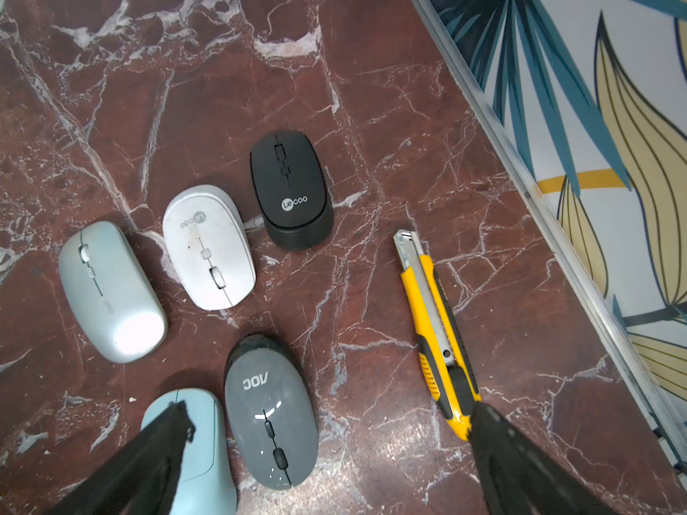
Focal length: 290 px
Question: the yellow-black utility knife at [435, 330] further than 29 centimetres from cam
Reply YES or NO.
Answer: NO

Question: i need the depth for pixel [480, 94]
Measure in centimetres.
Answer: approx. 32.4 centimetres

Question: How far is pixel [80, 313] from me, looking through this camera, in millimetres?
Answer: approx. 213 millimetres

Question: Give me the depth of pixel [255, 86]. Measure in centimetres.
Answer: approx. 26.7 centimetres

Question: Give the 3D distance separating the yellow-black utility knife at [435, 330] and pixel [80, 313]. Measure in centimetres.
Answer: approx. 27.7 centimetres

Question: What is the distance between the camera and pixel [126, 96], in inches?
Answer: approx. 10.1 inches

